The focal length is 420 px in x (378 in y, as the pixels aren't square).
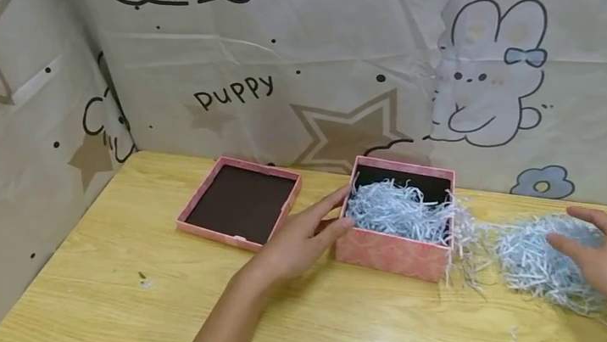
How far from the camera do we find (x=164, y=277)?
1.994 feet

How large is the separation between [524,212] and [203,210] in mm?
506

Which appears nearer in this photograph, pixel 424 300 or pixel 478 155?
pixel 424 300

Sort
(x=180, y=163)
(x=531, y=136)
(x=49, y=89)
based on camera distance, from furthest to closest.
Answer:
(x=180, y=163), (x=531, y=136), (x=49, y=89)

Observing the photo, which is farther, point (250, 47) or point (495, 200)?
point (495, 200)

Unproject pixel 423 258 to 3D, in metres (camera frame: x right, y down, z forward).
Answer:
(0.155, 0.124, 0.555)

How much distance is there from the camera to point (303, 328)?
55.8cm

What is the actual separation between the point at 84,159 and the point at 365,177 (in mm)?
443

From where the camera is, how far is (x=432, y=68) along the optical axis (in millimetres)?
562

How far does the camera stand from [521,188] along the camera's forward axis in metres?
0.69

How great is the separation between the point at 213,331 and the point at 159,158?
1.393ft

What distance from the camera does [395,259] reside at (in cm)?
57.6

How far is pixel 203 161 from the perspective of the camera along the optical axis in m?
0.77

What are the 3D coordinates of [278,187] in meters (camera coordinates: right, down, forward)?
(-0.042, 0.029, 0.702)

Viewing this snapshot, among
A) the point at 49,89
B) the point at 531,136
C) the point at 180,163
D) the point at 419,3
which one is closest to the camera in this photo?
the point at 419,3

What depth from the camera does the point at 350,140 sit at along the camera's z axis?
68.4 centimetres

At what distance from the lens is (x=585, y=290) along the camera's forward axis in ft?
1.83

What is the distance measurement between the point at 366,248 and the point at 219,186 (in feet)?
0.90

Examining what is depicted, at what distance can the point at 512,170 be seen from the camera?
67.2 cm

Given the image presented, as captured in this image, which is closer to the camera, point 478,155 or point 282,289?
point 282,289

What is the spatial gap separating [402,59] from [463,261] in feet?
1.06

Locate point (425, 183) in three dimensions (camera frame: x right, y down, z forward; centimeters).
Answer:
(17.5, 1.9, 60.5)

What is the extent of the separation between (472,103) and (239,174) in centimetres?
38.9
